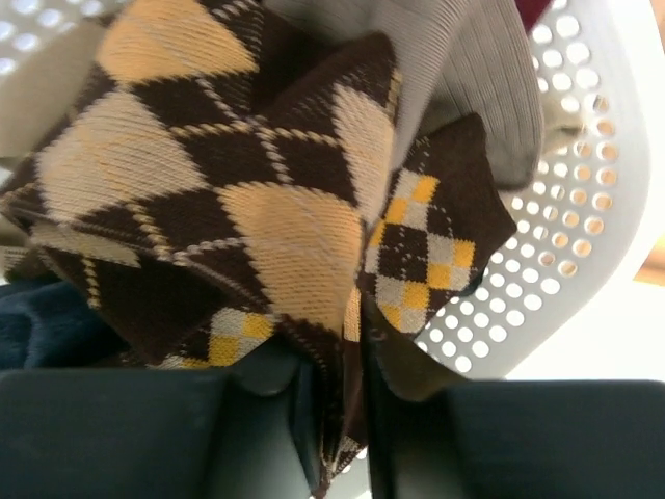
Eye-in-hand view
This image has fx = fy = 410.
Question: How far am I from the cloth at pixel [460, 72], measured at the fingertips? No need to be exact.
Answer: 0.09 meters.

